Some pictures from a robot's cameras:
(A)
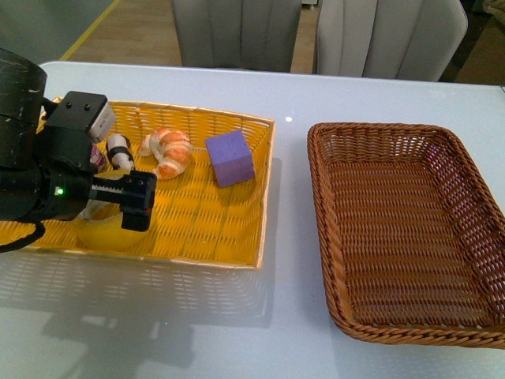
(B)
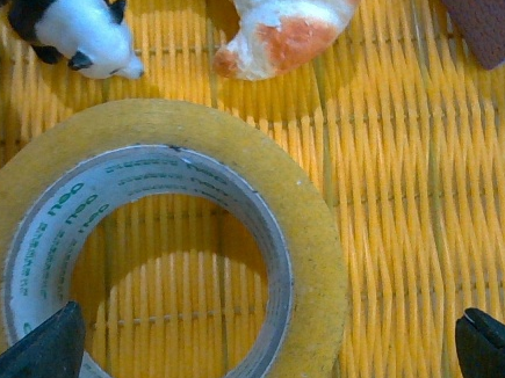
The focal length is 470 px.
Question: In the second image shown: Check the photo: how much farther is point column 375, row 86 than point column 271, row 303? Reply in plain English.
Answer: The extra depth of point column 375, row 86 over point column 271, row 303 is 62mm.

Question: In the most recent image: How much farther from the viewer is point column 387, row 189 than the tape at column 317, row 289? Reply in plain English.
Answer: The extra depth of point column 387, row 189 over the tape at column 317, row 289 is 66mm.

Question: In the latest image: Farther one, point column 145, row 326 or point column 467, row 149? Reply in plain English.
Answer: Between point column 145, row 326 and point column 467, row 149, the one lying at greater depth is point column 467, row 149.

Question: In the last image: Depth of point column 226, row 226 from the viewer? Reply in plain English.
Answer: Point column 226, row 226 sits 181mm from the camera.

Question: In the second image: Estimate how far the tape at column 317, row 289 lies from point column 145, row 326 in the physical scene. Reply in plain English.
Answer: The straight-line distance between point column 145, row 326 and the tape at column 317, row 289 is 76mm.

